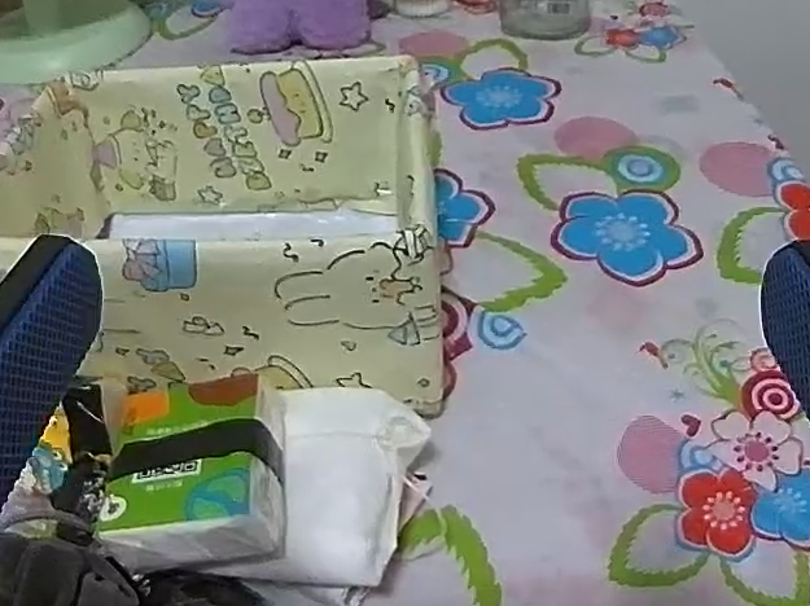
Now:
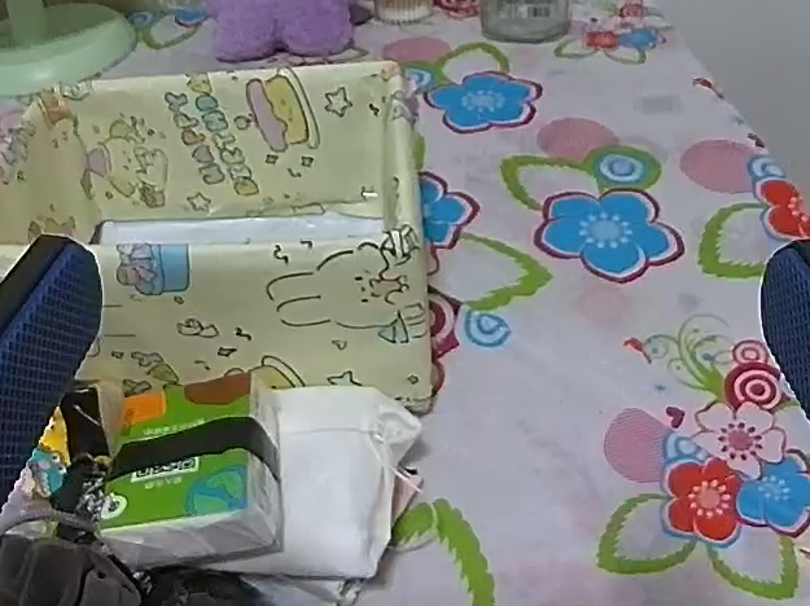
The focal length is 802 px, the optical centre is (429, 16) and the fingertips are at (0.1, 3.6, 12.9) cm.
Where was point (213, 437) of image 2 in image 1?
[217, 439]
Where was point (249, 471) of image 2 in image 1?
[253, 476]
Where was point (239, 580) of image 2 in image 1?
[239, 586]
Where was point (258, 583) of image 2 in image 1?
[260, 588]
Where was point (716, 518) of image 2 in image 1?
[729, 531]
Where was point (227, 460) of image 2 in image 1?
[230, 463]
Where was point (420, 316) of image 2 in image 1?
[432, 318]
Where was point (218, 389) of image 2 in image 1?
[223, 389]
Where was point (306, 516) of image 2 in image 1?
[310, 522]
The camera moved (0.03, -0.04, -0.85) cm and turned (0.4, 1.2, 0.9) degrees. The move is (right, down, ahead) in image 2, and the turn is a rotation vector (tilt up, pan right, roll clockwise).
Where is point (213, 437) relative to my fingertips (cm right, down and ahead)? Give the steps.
In image 1: (217, 439)
Lens distortion: significant, but it mostly cancels in the depth
Without the rotation = (217, 439) rotated by (-0.4, -1.2, -0.9) degrees = (205, 452)
Disparity in y = 452 − 437 = 15 px
Pixels from centre = 452 − 16 = 436 px
Depth = (focal length × move down − pixels from centre × move ahead) / disparity = (802 × (-0.04) − 436 × (-0.85)) / 15 = (-32.08 − (-370.6)) / 15 = 338.52 / 15 = 22.6 cm
Right of the camera ≈ -7.0 cm
Down from the camera ≈ 13.6 cm
From the fingertips = (right, down, depth) − fingertips = (-7.0, 13.6, 22.6) − (0.1, 3.6, 12.9) = (-7.1, 10.0, 9.7) cm
Between the fingers? no
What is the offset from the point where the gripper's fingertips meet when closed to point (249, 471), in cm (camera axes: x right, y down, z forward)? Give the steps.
In image 1: (253, 476)
Lens distortion: significant, but it mostly cancels in the depth
Without the rotation = (253, 476) rotated by (-0.4, -1.2, -0.9) degrees = (242, 489)
Disparity in y = 489 − 471 = 18 px
Pixels from centre = 489 − 16 = 473 px
Depth = (focal length × move down − pixels from centre × move ahead) / disparity = (802 × (-0.04) − 473 × (-0.85)) / 18 = (-32.08 − (-402.05)) / 18 = 369.97 / 18 = 20.6 cm
Right of the camera ≈ -5.3 cm
Down from the camera ≈ 13.5 cm
From the fingertips = (right, down, depth) − fingertips = (-5.3, 13.5, 20.6) − (0.1, 3.6, 12.9) = (-5.4, 9.9, 7.7) cm
Between the fingers? no
